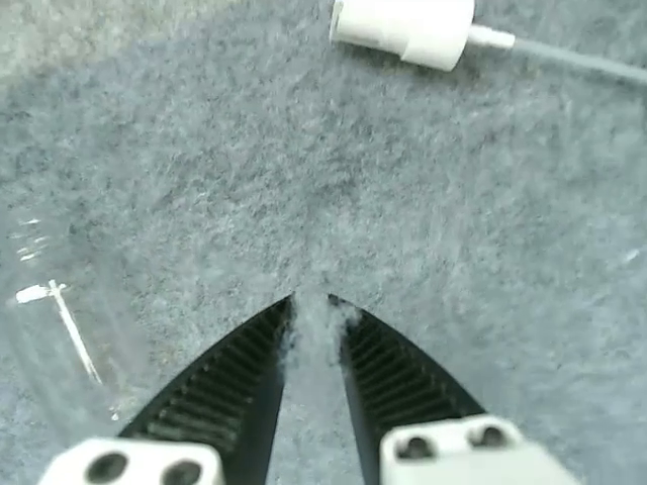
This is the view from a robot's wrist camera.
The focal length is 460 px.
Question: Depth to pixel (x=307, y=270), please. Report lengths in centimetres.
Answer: roughly 18.9 centimeters

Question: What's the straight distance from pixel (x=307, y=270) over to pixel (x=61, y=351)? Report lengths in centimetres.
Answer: roughly 12.0 centimeters

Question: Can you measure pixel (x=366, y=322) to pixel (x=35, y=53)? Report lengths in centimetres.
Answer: roughly 14.7 centimeters

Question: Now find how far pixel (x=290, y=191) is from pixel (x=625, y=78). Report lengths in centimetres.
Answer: roughly 12.4 centimeters

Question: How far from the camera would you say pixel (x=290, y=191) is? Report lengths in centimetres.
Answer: roughly 17.6 centimeters

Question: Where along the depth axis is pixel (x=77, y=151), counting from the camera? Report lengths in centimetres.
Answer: roughly 17.2 centimeters

